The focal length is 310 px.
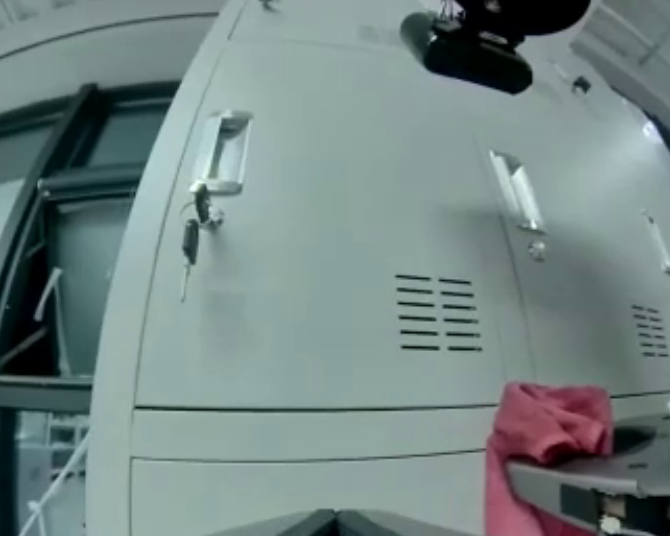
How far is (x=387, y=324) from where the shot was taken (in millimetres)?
215

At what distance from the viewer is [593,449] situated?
119 mm

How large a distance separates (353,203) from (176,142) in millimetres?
168

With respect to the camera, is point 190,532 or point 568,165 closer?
point 190,532

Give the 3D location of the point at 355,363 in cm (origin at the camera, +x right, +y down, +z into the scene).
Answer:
(1.4, 6.1, 19.7)

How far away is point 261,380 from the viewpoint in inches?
7.11

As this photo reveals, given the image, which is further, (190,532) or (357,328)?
(357,328)

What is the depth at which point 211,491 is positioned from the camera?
0.141m

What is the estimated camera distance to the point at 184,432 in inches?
6.14

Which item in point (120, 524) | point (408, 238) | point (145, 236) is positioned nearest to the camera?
point (120, 524)

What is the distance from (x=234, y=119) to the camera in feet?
0.977

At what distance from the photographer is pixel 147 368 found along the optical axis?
0.171m

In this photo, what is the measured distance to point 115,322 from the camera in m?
0.182

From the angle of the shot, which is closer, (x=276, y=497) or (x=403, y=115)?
(x=276, y=497)

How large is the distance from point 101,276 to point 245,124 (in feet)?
3.841

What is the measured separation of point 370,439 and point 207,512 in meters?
0.109

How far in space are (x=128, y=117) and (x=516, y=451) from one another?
203.1 cm

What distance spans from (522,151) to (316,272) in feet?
1.065

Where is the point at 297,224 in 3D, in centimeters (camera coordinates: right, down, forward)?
(-2.8, -3.4, 24.5)

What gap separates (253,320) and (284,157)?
15.4 cm

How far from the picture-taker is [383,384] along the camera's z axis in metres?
0.193

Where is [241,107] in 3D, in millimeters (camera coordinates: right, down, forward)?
(-91, -165, 311)

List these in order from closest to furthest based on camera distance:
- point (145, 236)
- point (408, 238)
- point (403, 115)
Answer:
point (145, 236) < point (408, 238) < point (403, 115)
